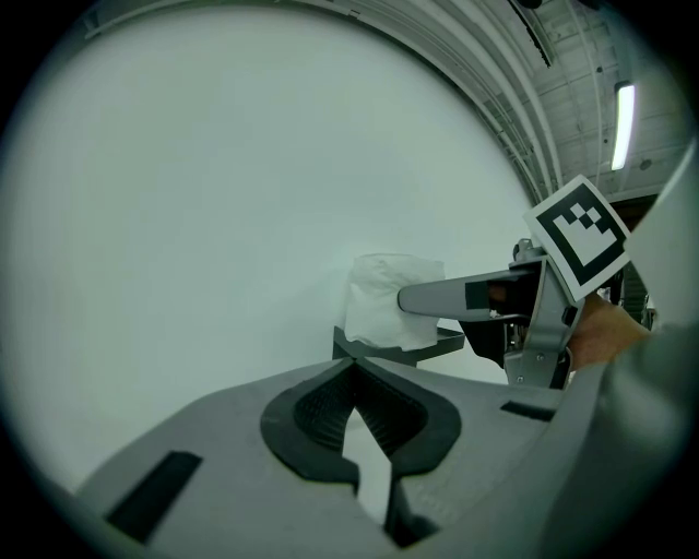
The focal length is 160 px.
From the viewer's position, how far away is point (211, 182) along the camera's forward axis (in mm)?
154

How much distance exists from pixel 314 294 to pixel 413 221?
0.724ft

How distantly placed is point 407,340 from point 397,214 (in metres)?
0.21

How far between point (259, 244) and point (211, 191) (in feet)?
0.32

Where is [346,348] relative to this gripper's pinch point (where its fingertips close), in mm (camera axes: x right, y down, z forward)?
(-12, 26, 68)

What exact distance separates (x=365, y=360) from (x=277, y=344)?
13.4 cm

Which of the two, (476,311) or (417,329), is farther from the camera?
(417,329)

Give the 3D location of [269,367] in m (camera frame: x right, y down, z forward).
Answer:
(-0.102, 0.111, 0.180)

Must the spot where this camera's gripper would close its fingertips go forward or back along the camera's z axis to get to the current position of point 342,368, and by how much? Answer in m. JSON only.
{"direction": "back", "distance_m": 0.021}

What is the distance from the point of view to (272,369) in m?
0.18

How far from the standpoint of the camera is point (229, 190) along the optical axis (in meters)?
0.17

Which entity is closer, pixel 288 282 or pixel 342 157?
pixel 288 282

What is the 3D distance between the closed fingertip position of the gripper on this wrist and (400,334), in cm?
5.8

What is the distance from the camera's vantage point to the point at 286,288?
0.636 feet

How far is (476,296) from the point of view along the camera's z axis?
99 mm

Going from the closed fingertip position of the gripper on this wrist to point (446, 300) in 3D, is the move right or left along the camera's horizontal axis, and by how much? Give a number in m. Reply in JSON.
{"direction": "right", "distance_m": 0.066}

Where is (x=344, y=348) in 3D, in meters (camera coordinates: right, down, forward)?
(-0.007, 0.081, 0.181)

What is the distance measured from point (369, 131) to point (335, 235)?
0.778ft

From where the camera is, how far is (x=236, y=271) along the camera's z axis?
17.0 centimetres

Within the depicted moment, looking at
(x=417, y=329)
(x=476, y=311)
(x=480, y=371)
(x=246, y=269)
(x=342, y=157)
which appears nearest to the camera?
(x=476, y=311)

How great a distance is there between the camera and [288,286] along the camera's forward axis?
0.20 metres

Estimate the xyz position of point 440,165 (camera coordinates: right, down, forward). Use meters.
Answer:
(0.232, -0.293, 0.344)

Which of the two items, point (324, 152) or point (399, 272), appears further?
point (324, 152)

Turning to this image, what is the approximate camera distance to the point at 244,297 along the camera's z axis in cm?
17.3

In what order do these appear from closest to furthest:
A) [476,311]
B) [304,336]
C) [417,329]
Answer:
1. [476,311]
2. [417,329]
3. [304,336]

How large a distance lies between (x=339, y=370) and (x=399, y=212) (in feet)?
0.88

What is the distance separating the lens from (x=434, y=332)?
15.8 cm
